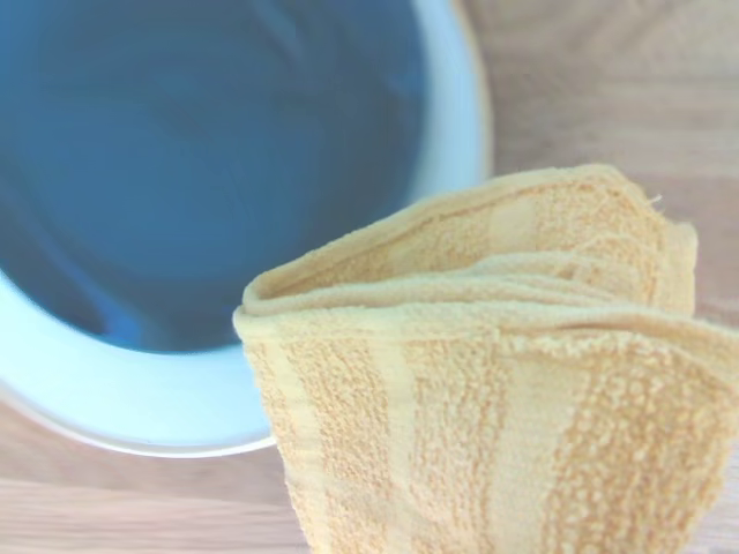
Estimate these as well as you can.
dark teal-blue plate position in the image: (174, 161)
the spot at pixel (86, 92) camera range: 29.0 cm
